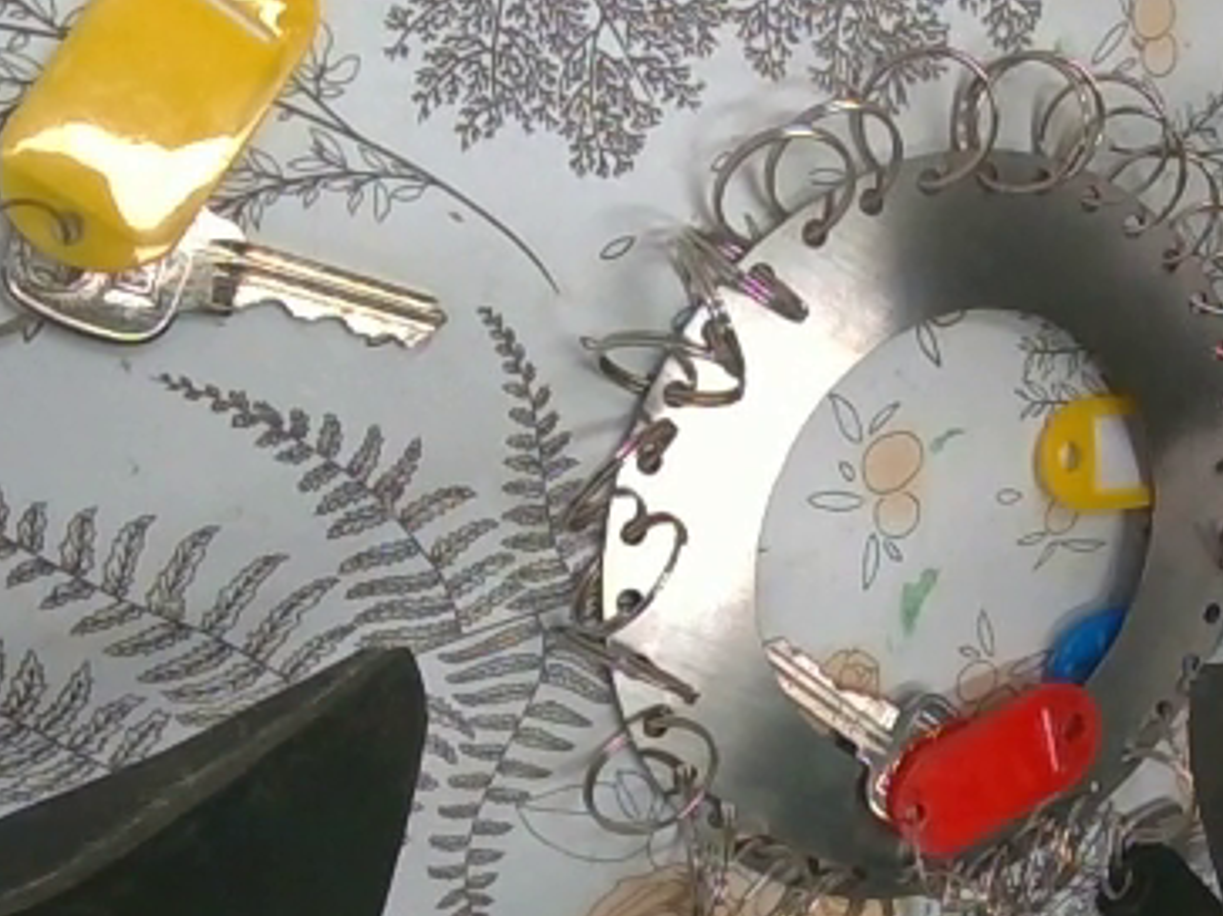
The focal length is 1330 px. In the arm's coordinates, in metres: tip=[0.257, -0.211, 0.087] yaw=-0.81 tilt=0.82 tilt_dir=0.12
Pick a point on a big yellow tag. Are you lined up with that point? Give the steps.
Big yellow tag: at (149, 72)
Going straight down, the gripper lands at: (562, 556)
Offset right in the image ~ -0.052 m
Offset up in the image ~ 0.069 m
Image right, in the arm's axes = (cos(yaw), sin(yaw)) = (cos(-0.81), sin(-0.81)) = (0.689, -0.724)
Image up, in the arm's axes = (-sin(yaw), cos(yaw)) = (0.724, 0.689)
Move = offset right * image right + offset up * image up = -0.052 * (0.689, -0.724) + 0.069 * (0.724, 0.689) = (0.014, 0.085) m
Goal = tip + move = (0.257, -0.211) + (0.014, 0.085) = (0.271, -0.126) m
Length of the move = sqrt(0.014**2 + 0.085**2) = 0.086 m
Lined up (within 0.02 m)? 0.086 >= 0.02, so no
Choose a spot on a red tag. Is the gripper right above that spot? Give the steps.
Red tag: at (995, 762)
Going straight down, the gripper lands at: (562, 556)
Offset right in the image ~ 0.083 m
Offset up in the image ~ -0.051 m
Image right, in the arm's axes = (cos(yaw), sin(yaw)) = (cos(-0.81), sin(-0.81)) = (0.689, -0.724)
Image up, in the arm's axes = (-sin(yaw), cos(yaw)) = (0.724, 0.689)
Move = offset right * image right + offset up * image up = 0.083 * (0.689, -0.724) + (-0.051) * (0.724, 0.689) = (0.020, -0.095) m
Goal = tip + move = (0.257, -0.211) + (0.020, -0.095) = (0.277, -0.306) m
Length of the move = sqrt(0.020**2 + (-0.095)**2) = 0.097 m
Lined up (within 0.02 m)? 0.097 >= 0.02, so no
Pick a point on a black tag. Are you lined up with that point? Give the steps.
Black tag: at (1167, 907)
Going straight down, the gripper lands at: (562, 556)
Offset right in the image ~ 0.141 m
Offset up in the image ~ -0.103 m
Image right, in the arm's axes = (cos(yaw), sin(yaw)) = (cos(-0.81), sin(-0.81)) = (0.689, -0.724)
Image up, in the arm's axes = (-sin(yaw), cos(yaw)) = (0.724, 0.689)
Move = offset right * image right + offset up * image up = 0.141 * (0.689, -0.724) + (-0.103) * (0.724, 0.689) = (0.023, -0.173) m
Goal = tip + move = (0.257, -0.211) + (0.023, -0.173) = (0.280, -0.384) m
Length of the move = sqrt(0.023**2 + (-0.173)**2) = 0.175 m
Lined up (within 0.02 m)? 0.175 >= 0.02, so no
